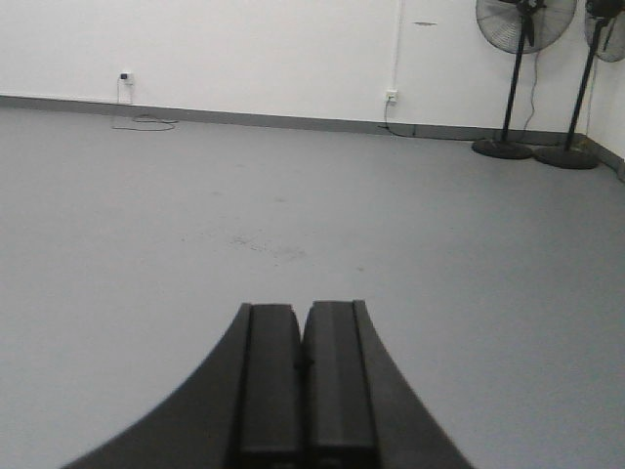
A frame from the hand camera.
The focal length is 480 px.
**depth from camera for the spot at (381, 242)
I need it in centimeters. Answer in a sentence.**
The spot at (381, 242) sits 208.3 centimeters from the camera.

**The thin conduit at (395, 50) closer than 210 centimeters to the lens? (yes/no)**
no

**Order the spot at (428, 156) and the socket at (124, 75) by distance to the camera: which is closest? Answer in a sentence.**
Between the spot at (428, 156) and the socket at (124, 75), the lens is nearest to the spot at (428, 156).

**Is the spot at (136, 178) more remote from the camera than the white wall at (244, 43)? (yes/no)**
no

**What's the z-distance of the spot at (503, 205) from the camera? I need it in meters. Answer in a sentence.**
The distance between the lens and the spot at (503, 205) is 2.504 meters.

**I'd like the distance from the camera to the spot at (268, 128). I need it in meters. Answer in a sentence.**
The camera is separated from the spot at (268, 128) by 3.702 meters.

